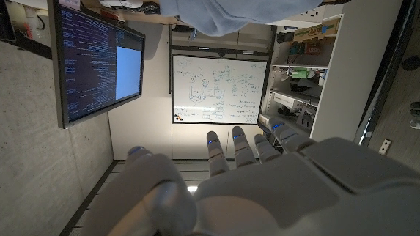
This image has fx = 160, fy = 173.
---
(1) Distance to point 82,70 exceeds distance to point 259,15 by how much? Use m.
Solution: 0.31 metres
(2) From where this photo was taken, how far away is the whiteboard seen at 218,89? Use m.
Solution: 2.08 metres
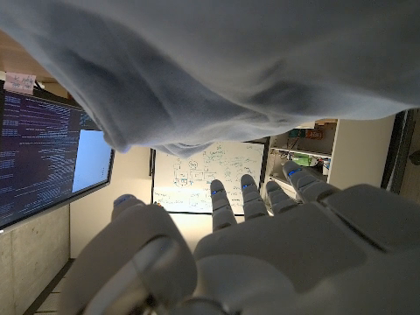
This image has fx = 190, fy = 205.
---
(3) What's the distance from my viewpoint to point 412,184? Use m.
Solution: 1.35 metres
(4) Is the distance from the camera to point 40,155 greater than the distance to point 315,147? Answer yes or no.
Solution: No
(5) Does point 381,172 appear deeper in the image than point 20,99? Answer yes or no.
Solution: Yes
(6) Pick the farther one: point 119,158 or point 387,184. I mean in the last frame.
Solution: Point 119,158
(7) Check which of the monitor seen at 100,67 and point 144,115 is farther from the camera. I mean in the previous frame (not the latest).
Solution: Point 144,115
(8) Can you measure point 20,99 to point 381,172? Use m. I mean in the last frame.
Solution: 2.01 metres
